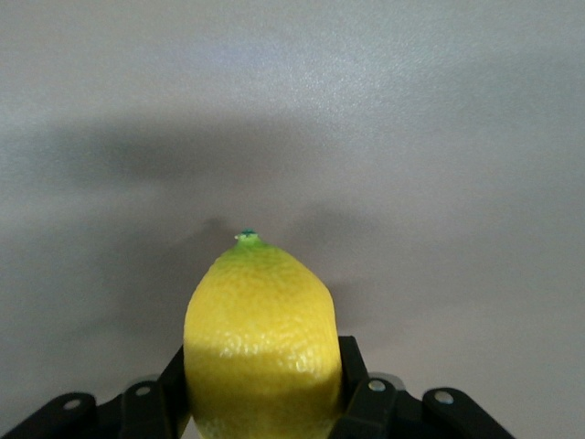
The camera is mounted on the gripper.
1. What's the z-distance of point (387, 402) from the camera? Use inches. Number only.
4.1
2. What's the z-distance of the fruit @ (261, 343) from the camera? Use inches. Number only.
4.4
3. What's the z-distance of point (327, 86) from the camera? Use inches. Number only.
6.6
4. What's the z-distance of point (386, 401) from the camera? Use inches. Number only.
4.1
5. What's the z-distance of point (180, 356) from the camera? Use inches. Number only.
5.3
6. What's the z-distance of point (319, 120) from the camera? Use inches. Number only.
6.7
